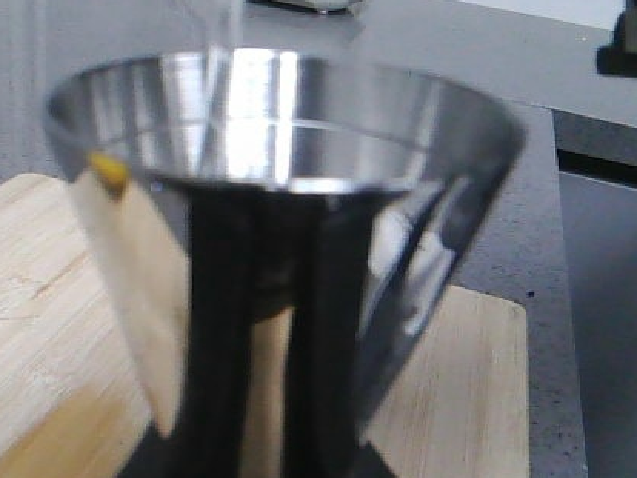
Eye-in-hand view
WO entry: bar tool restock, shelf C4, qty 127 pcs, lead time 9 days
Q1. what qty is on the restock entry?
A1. 127 pcs

Q2. Relative to the camera, is the spot at (16,355) farther off than the jigger @ (279,215)? (yes/no)
A2. yes

Q3. Please tell me the depth of the spot at (433,272) as seen from the camera. [cm]
A3. 7.6

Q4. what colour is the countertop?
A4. The countertop is grey.

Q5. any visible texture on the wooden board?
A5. Yes, it has a fine wood grain running across it.

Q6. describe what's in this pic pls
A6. A shiny metal cone-shaped cup is held close to the camera by dark gripper fingers, above a light wooden board on a grey countertop.

Q7. Tell me: the spot at (486,126) or the spot at (165,360), which is nearer the camera?
A7. spot at (165,360)

